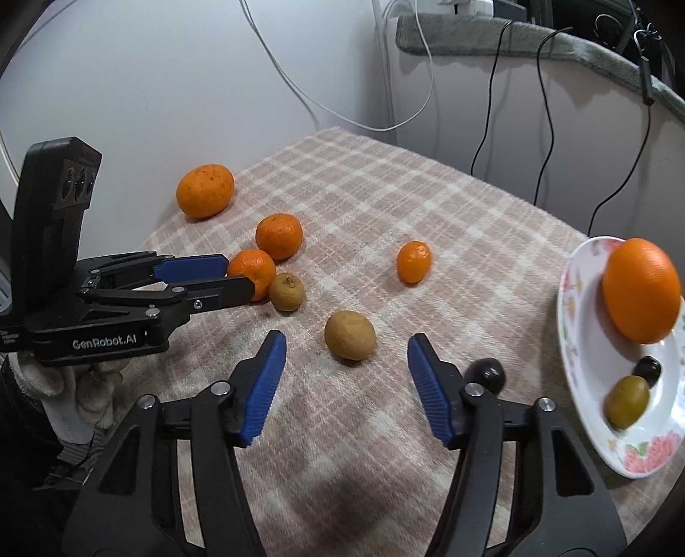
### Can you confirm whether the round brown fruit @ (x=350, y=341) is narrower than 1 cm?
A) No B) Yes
A

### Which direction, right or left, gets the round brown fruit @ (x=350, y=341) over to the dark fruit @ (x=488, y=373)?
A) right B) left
A

